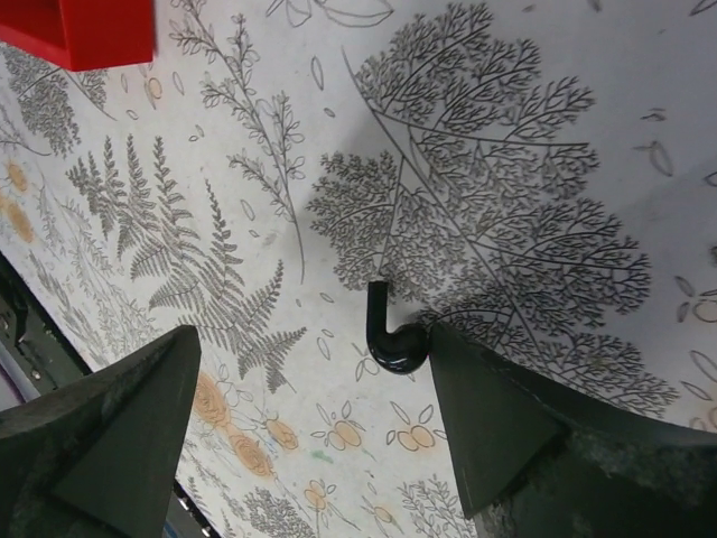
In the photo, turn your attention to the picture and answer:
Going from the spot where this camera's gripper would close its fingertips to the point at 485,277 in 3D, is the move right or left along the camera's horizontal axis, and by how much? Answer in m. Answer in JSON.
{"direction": "right", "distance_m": 0.049}

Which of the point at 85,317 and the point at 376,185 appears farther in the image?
the point at 85,317

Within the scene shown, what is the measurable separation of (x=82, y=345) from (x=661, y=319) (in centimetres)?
34.0

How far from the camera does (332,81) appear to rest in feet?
0.45

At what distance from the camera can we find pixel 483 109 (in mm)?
119

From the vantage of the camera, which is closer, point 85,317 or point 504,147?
point 504,147

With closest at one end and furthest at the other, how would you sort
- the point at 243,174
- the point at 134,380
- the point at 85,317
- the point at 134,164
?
the point at 134,380
the point at 243,174
the point at 134,164
the point at 85,317

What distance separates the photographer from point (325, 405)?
0.20 m

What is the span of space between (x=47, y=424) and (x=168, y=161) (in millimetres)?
143

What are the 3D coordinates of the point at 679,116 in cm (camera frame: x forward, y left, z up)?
(10.1, -6.3, 3.0)

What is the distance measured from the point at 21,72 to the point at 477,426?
259mm

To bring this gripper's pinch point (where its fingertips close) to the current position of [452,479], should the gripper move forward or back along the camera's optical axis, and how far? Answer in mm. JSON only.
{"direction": "forward", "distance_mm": 30}

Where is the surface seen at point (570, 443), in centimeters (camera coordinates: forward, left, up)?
(7.0, -2.9, -2.4)

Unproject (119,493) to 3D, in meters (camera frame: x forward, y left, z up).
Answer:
(0.086, 0.045, -0.042)

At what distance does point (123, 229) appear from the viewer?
0.759 feet

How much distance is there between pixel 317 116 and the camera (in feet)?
0.47

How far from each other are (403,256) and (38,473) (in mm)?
109

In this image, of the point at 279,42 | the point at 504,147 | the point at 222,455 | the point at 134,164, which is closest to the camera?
the point at 504,147

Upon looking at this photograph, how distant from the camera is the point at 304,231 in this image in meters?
0.17

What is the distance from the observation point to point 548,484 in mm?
76

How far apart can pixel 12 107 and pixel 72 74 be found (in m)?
0.07

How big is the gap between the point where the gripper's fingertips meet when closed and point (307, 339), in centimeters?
4.2

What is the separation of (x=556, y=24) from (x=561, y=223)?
1.73 inches

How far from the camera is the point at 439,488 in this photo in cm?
18.4

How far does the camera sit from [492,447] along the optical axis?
10.0 centimetres

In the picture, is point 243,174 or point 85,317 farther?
point 85,317

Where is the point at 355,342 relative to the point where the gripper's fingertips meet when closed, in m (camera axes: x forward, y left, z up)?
(0.027, -0.012, -0.007)
